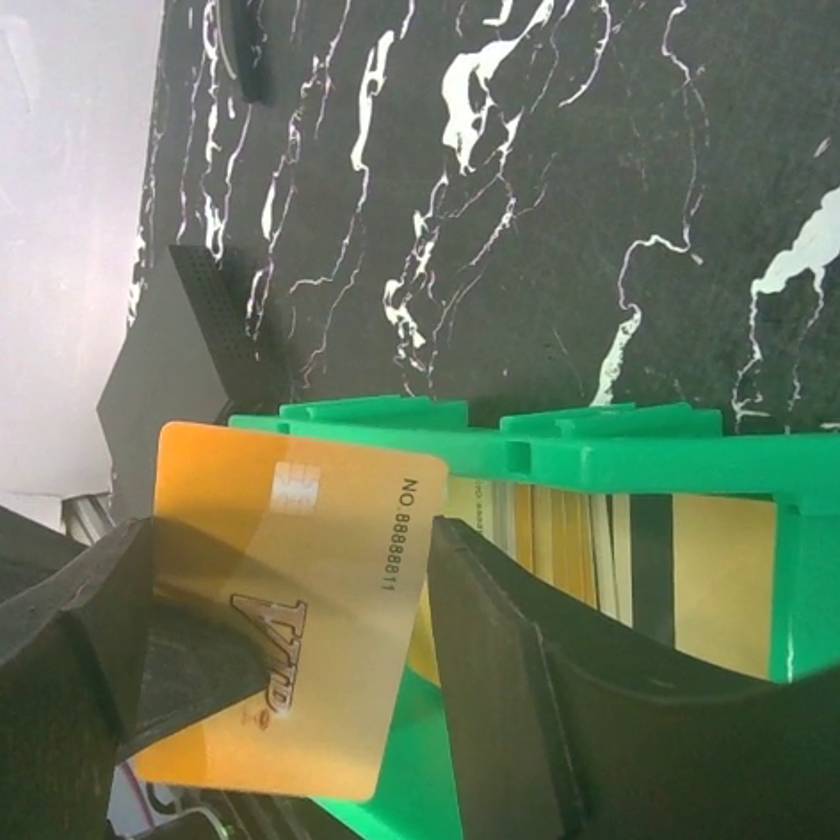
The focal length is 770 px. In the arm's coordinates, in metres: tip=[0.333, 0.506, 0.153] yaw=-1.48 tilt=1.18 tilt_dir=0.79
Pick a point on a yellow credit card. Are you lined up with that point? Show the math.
Yellow credit card: pixel (290, 547)
Going straight down, the gripper lands at: (264, 526)
Error right in the image ≈ 0.004 m
Error up in the image ≈ -0.003 m
Image right, in the arm's axes = (cos(yaw), sin(yaw)) = (cos(-1.48), sin(-1.48)) = (0.091, -0.996)
Image up, in the arm's axes = (-sin(yaw), cos(yaw)) = (0.996, 0.091)
Move = error right * image right + error up * image up = 0.004 * (0.091, -0.996) + (-0.003) * (0.996, 0.091) = (-0.003, -0.004) m
Target = tip + move = (0.333, 0.506) + (-0.003, -0.004) = (0.330, 0.502) m
Distance to move = sqrt((-0.003)^2 + (-0.004)^2) = 0.005 m
Lined up (within 0.02 m)? 0.005 < 0.02, so yes
